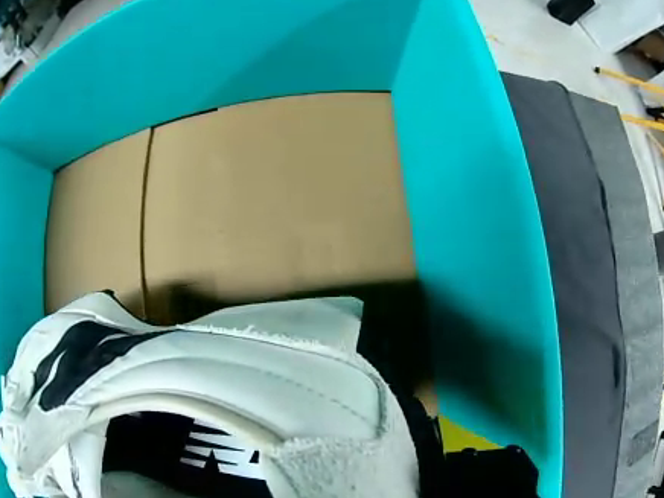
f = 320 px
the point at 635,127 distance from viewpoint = 44.1 in
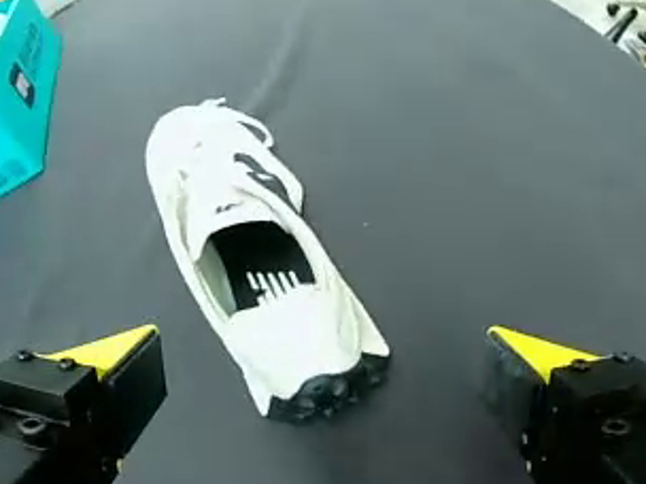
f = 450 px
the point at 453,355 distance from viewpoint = 10.9 in
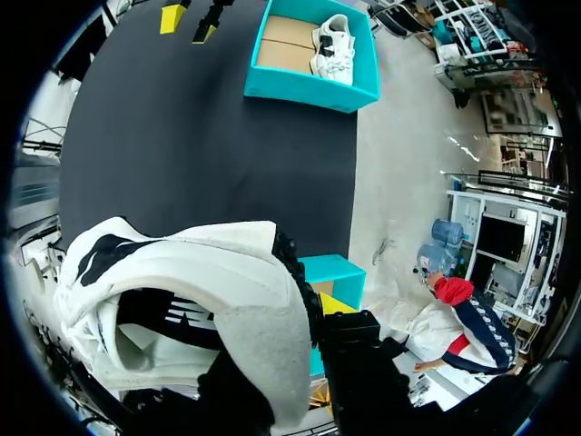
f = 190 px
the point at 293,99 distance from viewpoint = 16.1 in
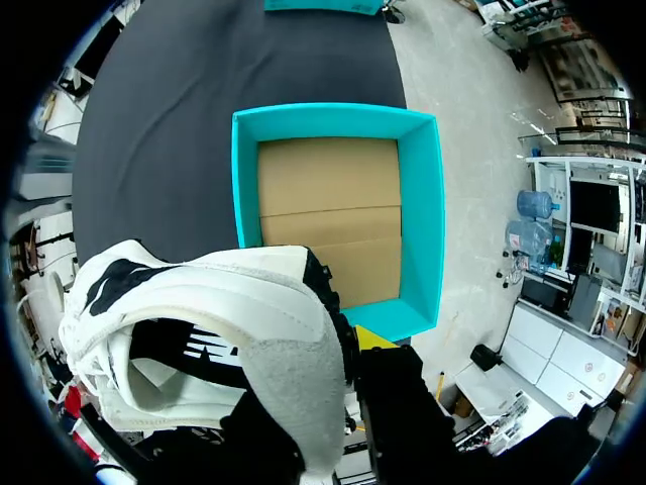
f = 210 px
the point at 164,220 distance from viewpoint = 12.7 in
